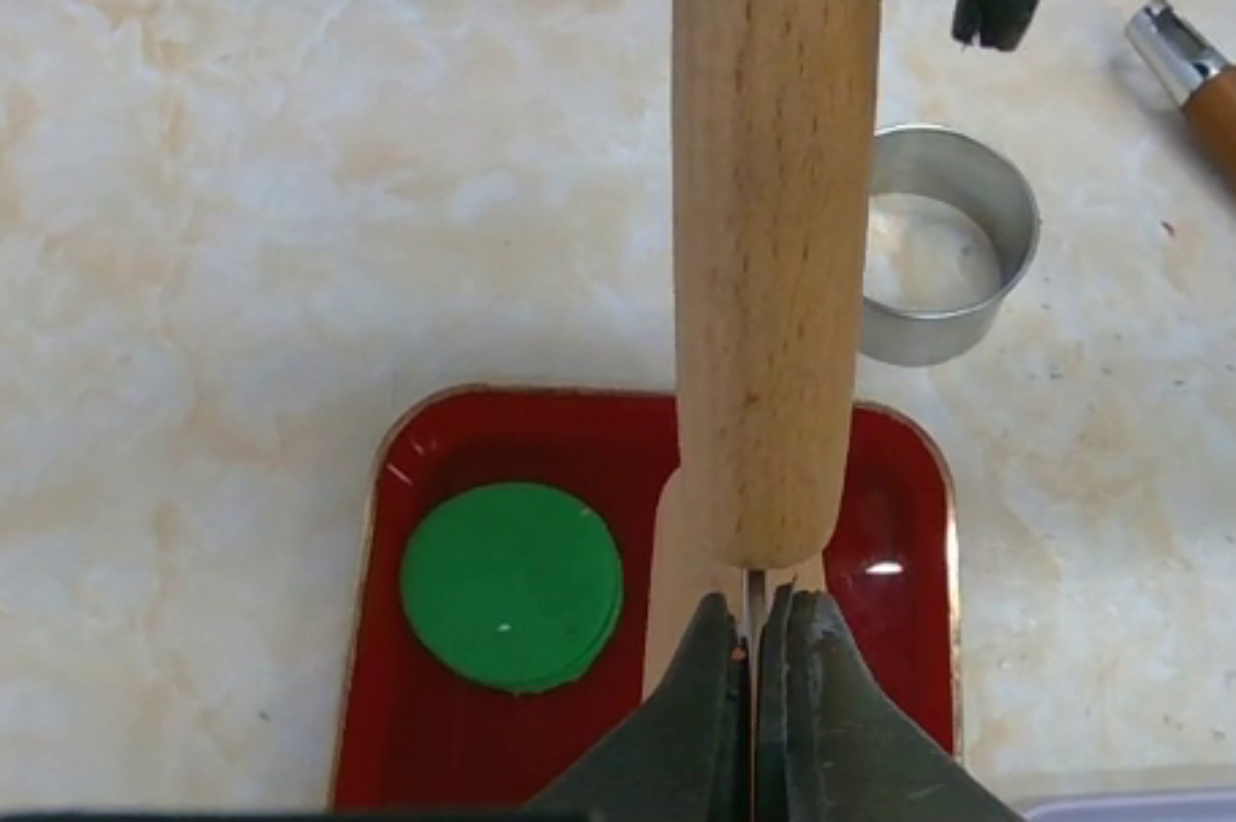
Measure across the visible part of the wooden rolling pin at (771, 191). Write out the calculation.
Real span ≈ 2.1 cm
Edge pixels: (673, 191), (864, 191)
Span in the image = 864 − 673 = 191 px
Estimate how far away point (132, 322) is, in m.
0.37
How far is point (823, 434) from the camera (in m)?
0.14
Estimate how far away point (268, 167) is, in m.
0.39
